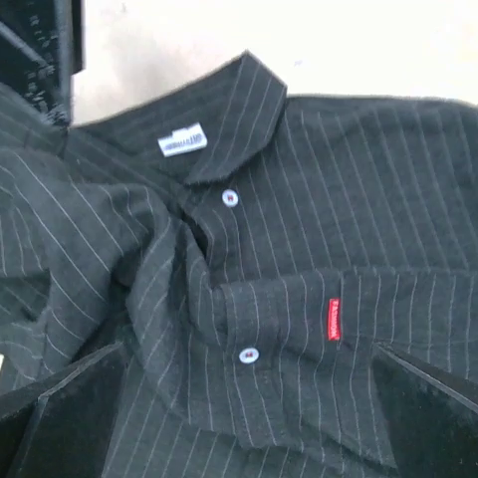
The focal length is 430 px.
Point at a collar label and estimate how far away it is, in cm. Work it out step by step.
Location: (186, 139)
Opposite edges: (161, 149), (204, 134)
Apparent size = sqrt((204 - 161)^2 + (149 - 134)^2) = 46 px
True size ≈ 3.3 cm
Distance from the camera = focal length * true size / apparent size = 430 * 3.3 / 46 = 30.8 cm
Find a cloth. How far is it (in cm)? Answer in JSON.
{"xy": [368, 223], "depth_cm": 28.4}
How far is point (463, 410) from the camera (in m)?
0.083
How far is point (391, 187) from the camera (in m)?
0.286
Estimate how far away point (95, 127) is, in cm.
32.7
